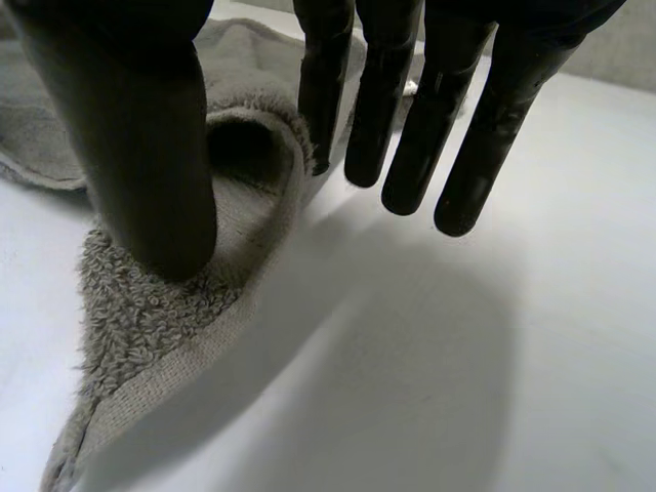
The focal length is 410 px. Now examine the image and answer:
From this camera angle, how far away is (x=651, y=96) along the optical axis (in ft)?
1.733

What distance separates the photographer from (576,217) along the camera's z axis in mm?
368

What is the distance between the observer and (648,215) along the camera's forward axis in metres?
0.367

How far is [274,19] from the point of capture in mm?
727

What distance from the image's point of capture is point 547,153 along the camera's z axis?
0.439 metres

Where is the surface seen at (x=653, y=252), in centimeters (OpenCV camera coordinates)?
(27.7, 0.8, 33.7)

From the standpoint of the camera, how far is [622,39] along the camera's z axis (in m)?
0.526

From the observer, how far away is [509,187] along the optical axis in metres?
0.397

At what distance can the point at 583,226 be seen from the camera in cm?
36.2

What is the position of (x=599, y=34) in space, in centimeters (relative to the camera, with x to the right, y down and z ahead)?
(36.9, -28.0, 53.7)

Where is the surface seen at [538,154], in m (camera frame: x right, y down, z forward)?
(0.234, -0.096, 0.438)

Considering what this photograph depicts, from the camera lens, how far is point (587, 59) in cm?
55.6
